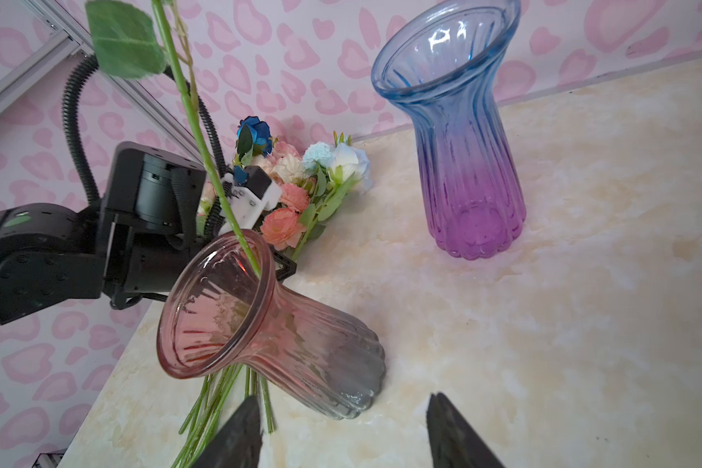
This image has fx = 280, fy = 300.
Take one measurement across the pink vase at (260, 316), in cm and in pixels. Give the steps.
Physical size ≈ 20.9 cm
Edges: (170, 293), (382, 348)
Size in pixels = √((382 - 170)² + (348 - 293)²) = 219 px
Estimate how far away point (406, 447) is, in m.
0.275
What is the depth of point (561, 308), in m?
0.270
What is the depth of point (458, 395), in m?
0.275
